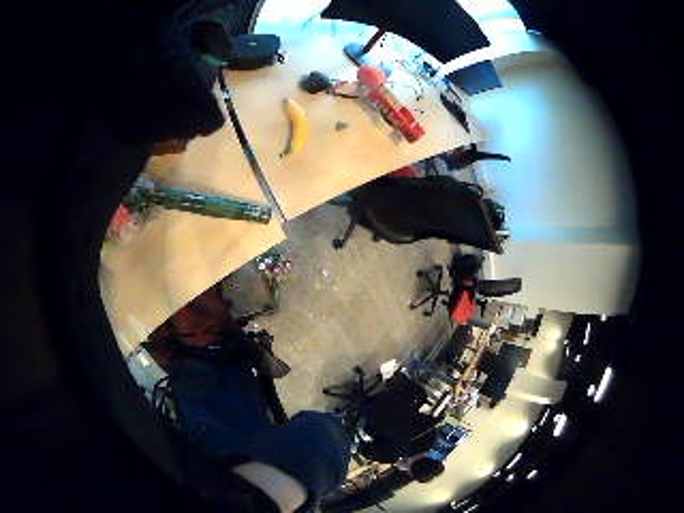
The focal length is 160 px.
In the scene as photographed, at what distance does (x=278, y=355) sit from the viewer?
106.9cm
